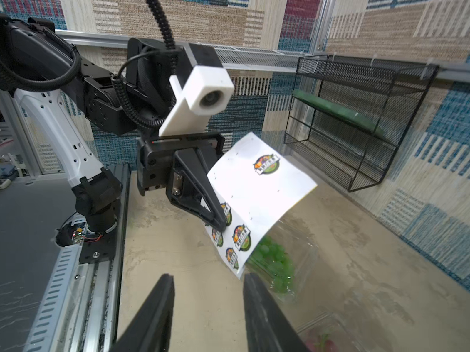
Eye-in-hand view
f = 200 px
In this image, the green-grape box at (275, 262) sits on the gripper's right.
In the pointing direction, the distance still to close between the jaws and the sticker sheet at (260, 189) is 3 inches.
From the hand's current position, the sticker sheet at (260, 189) is to the right.
The forward offset of the green-grape box at (275, 262) from the gripper's fingertips along the approach axis is 9 inches.
